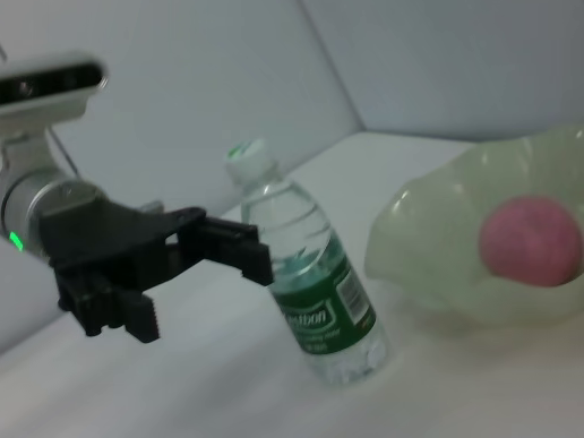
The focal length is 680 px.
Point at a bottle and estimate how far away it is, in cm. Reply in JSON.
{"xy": [312, 285], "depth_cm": 44.5}
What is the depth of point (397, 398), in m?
0.434
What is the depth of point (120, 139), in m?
0.861
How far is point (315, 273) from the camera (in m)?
0.444
